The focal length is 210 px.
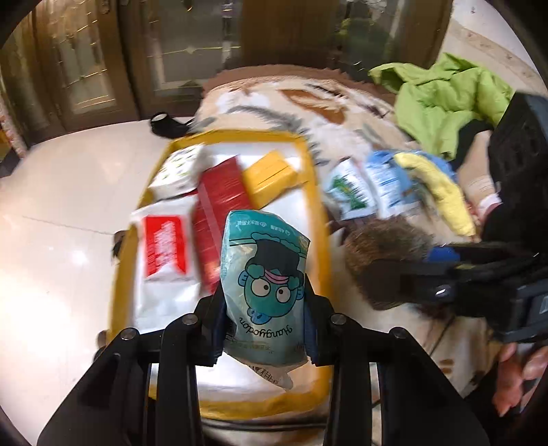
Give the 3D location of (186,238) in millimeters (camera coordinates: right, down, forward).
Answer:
(-70, 12, 183)

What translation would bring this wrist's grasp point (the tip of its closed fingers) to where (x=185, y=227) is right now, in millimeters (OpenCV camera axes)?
(-72, -32, 56)

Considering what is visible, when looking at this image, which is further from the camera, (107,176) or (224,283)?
(107,176)

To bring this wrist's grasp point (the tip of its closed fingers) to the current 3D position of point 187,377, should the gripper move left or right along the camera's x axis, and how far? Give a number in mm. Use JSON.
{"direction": "left", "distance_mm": 23}

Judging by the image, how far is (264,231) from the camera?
10.1 cm

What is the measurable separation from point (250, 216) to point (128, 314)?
0.16 metres

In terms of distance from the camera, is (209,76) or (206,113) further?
(209,76)

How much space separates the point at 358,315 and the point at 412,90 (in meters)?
0.62

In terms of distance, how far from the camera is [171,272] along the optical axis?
0.533ft

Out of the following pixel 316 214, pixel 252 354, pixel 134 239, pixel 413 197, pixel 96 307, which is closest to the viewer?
pixel 252 354

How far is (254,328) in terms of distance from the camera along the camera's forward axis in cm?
8.0

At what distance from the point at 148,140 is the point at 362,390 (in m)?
1.21

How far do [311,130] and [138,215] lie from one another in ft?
0.99

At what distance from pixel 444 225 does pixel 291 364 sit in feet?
1.21

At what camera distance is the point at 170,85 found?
35.59 inches

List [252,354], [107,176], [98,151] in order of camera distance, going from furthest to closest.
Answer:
[98,151]
[107,176]
[252,354]

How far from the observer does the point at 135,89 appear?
0.88m

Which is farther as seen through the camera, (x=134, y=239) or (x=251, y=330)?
(x=134, y=239)

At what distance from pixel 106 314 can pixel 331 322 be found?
0.73m

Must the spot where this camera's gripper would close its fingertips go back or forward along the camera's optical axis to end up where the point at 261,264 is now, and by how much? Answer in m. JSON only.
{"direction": "back", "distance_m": 0.038}

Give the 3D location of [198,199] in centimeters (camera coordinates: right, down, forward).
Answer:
(-7.0, -2.7, 21.7)

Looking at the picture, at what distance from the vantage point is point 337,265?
8.78 inches

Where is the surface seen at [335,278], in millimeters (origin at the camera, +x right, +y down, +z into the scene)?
(77, 57, 215)

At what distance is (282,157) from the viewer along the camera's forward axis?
239mm

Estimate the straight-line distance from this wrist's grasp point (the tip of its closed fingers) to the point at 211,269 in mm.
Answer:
72

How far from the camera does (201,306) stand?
0.281 feet

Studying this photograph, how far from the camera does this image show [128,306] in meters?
0.16
